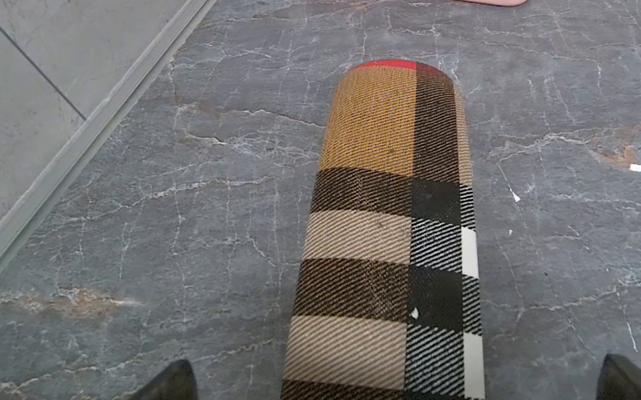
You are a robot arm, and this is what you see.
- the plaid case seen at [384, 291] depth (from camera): 122 millimetres
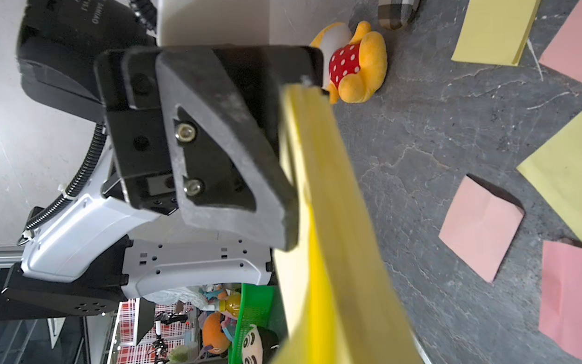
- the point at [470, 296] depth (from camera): 315 millimetres
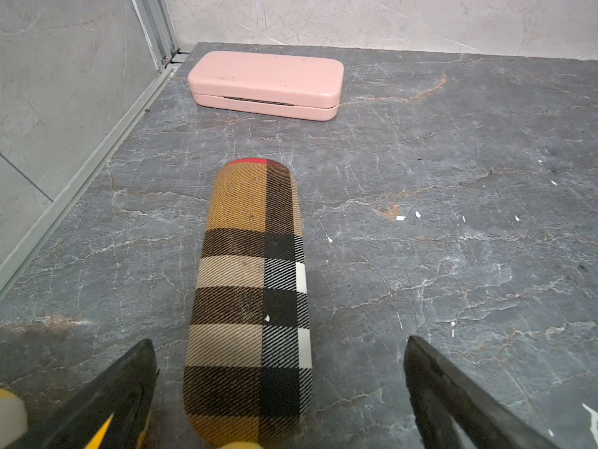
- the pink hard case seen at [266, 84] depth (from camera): 243 millimetres
